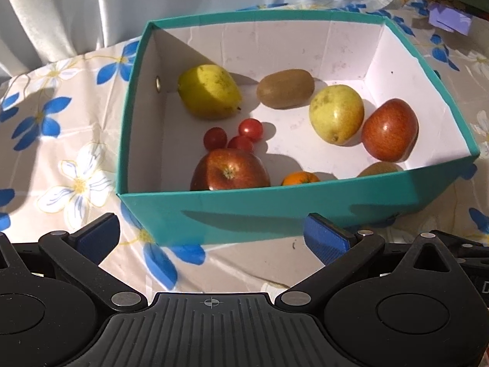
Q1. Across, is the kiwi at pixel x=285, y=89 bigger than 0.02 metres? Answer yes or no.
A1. Yes

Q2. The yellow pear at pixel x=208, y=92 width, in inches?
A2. 2.4 inches

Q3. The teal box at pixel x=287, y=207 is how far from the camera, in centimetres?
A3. 18.5 centimetres

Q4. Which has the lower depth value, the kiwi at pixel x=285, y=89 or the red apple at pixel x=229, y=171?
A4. The red apple

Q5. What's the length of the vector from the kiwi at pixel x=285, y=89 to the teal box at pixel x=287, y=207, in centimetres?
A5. 17.0 centimetres

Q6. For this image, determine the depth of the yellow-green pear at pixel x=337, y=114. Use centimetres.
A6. 26.8 centimetres

